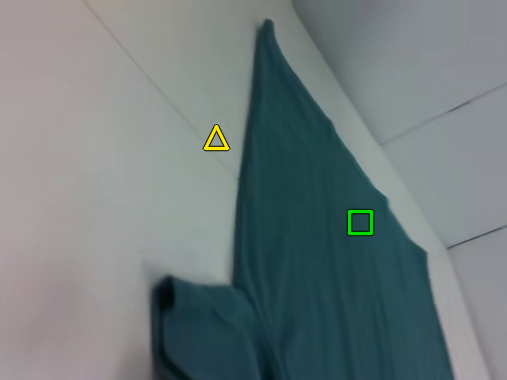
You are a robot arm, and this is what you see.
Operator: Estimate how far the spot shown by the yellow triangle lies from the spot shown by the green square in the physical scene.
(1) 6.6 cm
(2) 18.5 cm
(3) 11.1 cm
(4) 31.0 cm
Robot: 4
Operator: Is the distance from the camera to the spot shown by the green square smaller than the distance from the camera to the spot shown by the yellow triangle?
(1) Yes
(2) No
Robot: 2
